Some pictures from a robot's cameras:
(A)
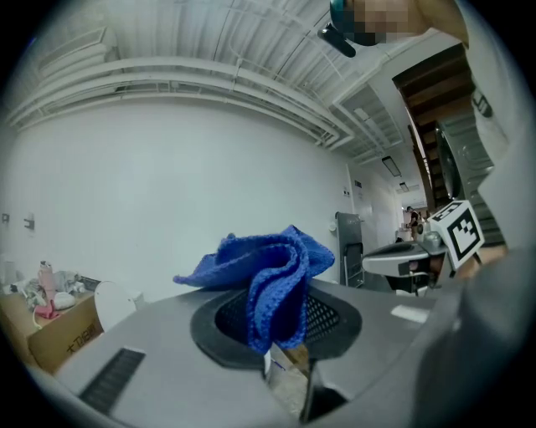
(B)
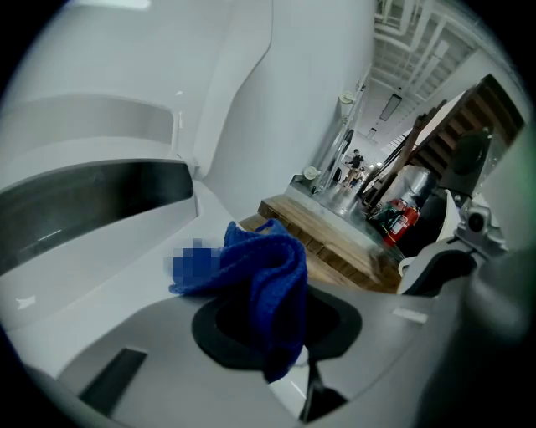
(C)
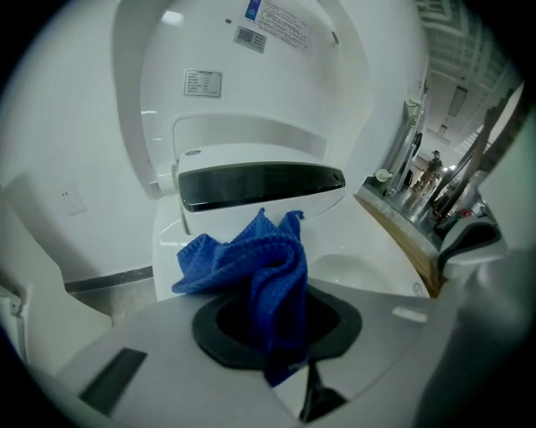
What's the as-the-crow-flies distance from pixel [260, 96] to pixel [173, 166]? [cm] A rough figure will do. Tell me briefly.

Roughly 16 cm in a straight line.

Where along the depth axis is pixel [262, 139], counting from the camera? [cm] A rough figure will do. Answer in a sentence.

It's about 20 cm away.

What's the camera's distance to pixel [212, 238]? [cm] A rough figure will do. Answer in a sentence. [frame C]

It's 12 cm away.

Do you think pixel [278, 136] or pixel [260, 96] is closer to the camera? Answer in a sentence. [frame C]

Pixel [260, 96] is nearer.

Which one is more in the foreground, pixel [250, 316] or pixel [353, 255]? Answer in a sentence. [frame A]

It looks like pixel [250, 316] is nearer.

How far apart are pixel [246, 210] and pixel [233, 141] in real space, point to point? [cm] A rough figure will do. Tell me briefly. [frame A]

Straight line: 77 cm.

